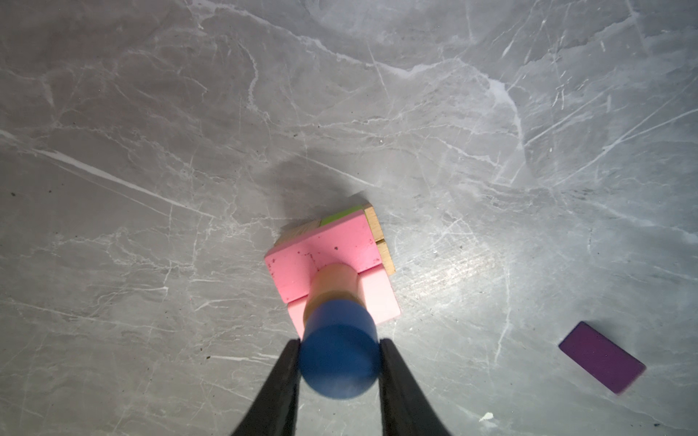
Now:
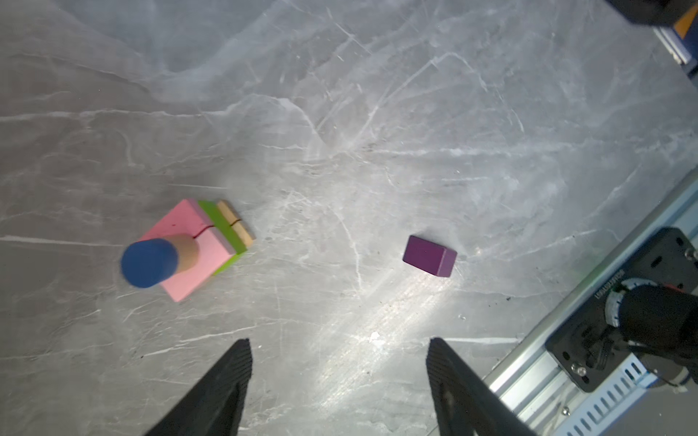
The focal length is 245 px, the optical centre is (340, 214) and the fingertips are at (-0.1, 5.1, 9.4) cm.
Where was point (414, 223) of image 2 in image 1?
[593, 308]
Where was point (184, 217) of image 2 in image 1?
[353, 241]
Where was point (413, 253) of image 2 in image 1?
[582, 346]
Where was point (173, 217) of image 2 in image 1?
[336, 236]
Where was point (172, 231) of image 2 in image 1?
[332, 256]
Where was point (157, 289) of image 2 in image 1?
[247, 286]
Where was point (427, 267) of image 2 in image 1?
[592, 368]
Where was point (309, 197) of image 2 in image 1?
[478, 234]
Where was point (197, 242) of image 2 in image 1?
[363, 285]
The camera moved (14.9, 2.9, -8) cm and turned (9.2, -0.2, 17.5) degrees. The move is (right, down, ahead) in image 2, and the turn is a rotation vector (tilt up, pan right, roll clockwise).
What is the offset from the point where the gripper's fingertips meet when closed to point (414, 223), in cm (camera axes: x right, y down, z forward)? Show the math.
Same point in image 1: (593, 308)
Lens distortion: small
Corrected for the turn = (593, 308) rotated by (-9.2, 0.2, -17.5) degrees = (631, 268)
Disparity in x = 631 - 414 = 217 px
Pixels from centre = 631 - 340 = 291 px
Depth = (focal length * move right - pixels from centre * move ahead) / disparity = (245 * 14.9 - 291 * (-8)) / 217 = (3650.5 - (-2328)) / 217 = 5978.5 / 217 = 27.6 cm
Right of the camera = (x - centre x) * depth / focal length = (414 - 340) * 27.6 / 245 = 8.3 cm
Down from the camera = (y - centre y) * depth / focal length = (223 - 214) * 27.6 / 245 = 1.0 cm
From the fingertips = (right, down, depth) - fingertips = (8.3, 1.0, 27.6) - (-0.1, 5.1, 9.4) = (8.4, -4.1, 18.2) cm
Between the fingers? no
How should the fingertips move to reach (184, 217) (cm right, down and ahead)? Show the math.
Same point in image 1: (353, 241)
Lens distortion: small
Corrected for the turn = (353, 241) rotated by (-9.2, 0.2, -17.5) degrees = (368, 276)
Disparity in x = 368 - 184 = 184 px
Pixels from centre = 368 - 340 = 28 px
Depth = (focal length * move right - pixels from centre * move ahead) / disparity = (245 * 14.9 - 28 * (-8)) / 184 = (3650.5 - (-224)) / 184 = 3874.5 / 184 = 21.1 cm
Right of the camera = (x - centre x) * depth / focal length = (184 - 340) * 21.1 / 245 = -13.4 cm
Down from the camera = (y - centre y) * depth / focal length = (217 - 214) * 21.1 / 245 = 0.3 cm
From the fingertips = (right, down, depth) - fingertips = (-13.4, 0.3, 21.1) - (-0.1, 5.1, 9.4) = (-13.3, -4.8, 11.7) cm
Between the fingers? no
